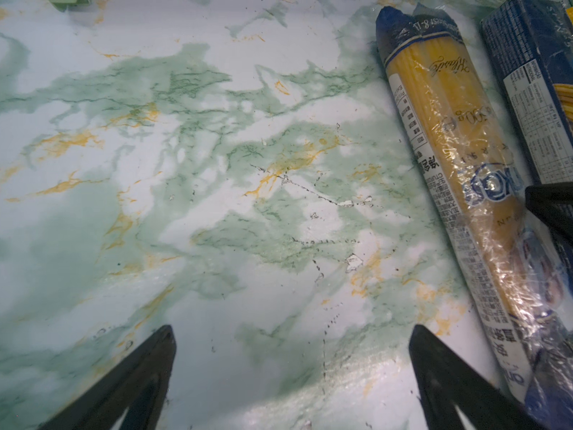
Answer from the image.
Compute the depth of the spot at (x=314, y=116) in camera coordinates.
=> 16.5 centimeters
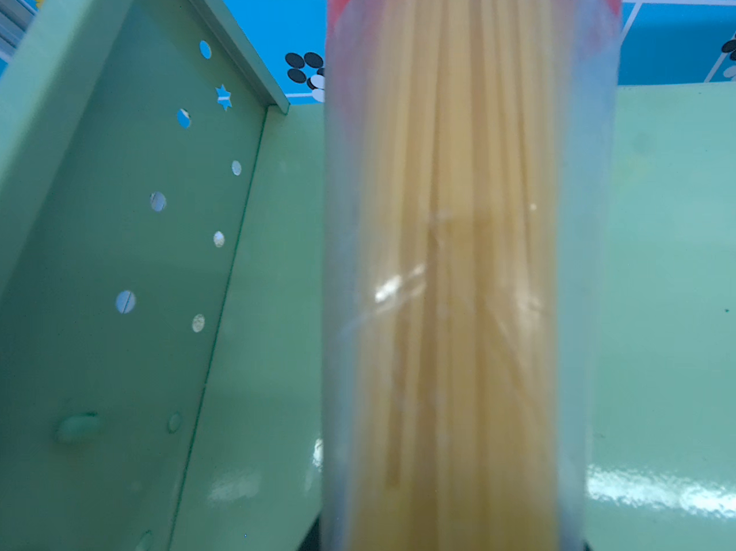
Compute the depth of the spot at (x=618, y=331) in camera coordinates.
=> 12.0 centimeters
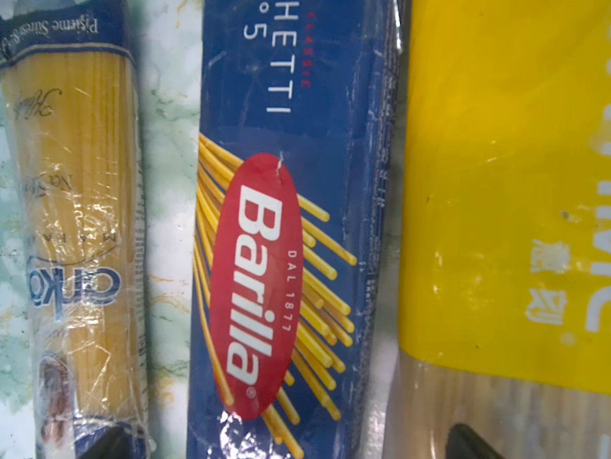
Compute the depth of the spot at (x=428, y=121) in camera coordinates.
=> 11.5 centimeters
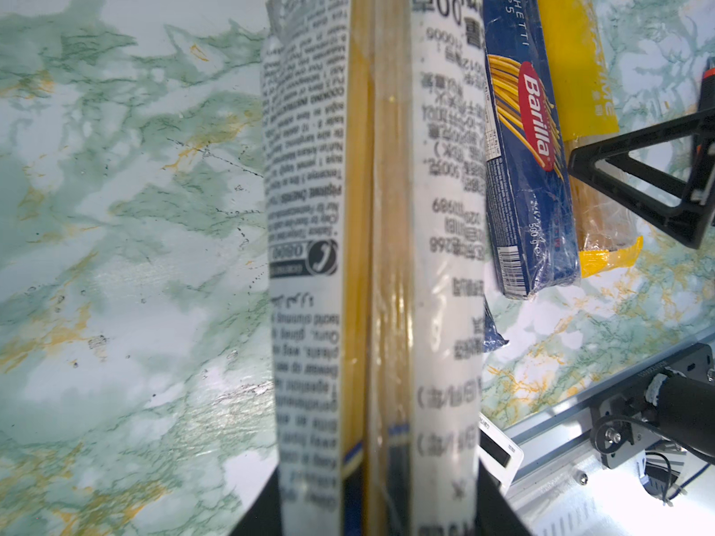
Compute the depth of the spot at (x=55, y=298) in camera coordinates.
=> 18.9 centimeters
